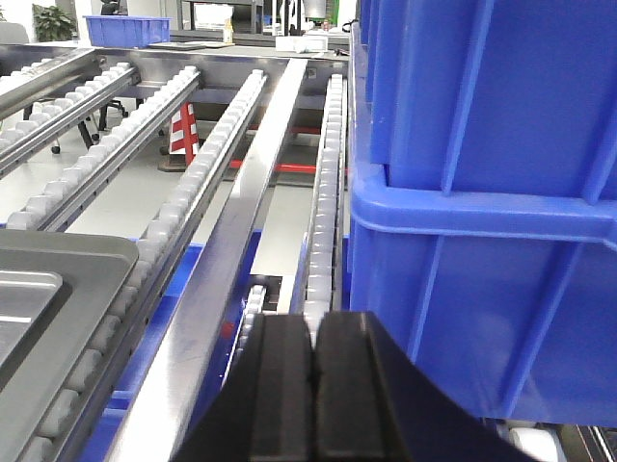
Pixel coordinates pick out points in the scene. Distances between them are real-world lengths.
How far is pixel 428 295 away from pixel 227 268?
0.193 metres

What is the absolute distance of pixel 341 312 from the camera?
0.111 meters

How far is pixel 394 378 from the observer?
0.277ft

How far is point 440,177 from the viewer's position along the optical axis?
243mm

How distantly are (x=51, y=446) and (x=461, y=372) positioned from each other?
0.252 metres

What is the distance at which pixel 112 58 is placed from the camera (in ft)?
3.617

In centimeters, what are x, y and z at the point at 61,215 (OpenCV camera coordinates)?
(-28.7, 0.0, 56.1)

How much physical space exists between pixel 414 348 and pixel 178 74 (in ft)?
3.196

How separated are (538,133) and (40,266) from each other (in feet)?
1.261

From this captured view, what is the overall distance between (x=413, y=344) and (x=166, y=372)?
0.156 meters

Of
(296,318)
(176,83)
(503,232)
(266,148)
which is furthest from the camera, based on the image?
(176,83)

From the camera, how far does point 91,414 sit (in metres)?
0.318

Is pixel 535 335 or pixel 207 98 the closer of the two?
pixel 535 335

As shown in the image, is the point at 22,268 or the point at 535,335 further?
the point at 22,268

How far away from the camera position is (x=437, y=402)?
0.254ft

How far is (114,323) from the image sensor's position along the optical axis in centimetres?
36.7

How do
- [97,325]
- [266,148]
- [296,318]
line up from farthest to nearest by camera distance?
1. [266,148]
2. [97,325]
3. [296,318]

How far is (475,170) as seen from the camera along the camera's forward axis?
0.241 metres

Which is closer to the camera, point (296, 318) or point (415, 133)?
point (296, 318)

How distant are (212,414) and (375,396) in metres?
0.028

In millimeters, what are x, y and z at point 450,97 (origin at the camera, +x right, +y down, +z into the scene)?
(68, -56, 226)

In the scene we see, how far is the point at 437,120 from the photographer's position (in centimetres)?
23.2

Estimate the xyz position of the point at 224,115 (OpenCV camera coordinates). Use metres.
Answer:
(-0.144, -0.173, 0.829)
